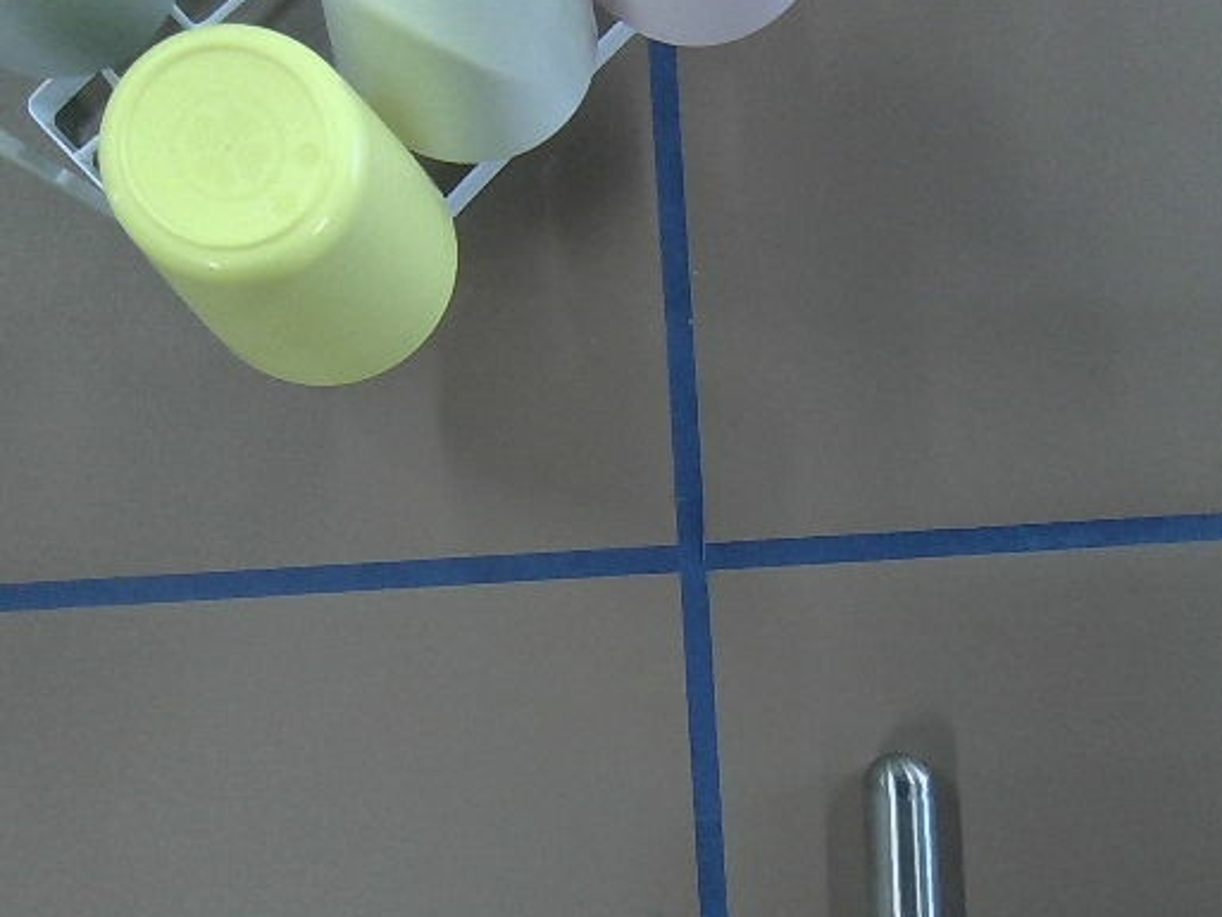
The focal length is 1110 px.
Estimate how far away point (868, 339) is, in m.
0.392
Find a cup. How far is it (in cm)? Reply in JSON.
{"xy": [260, 184], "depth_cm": 23.6}
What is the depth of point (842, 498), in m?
0.393
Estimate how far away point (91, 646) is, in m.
0.394
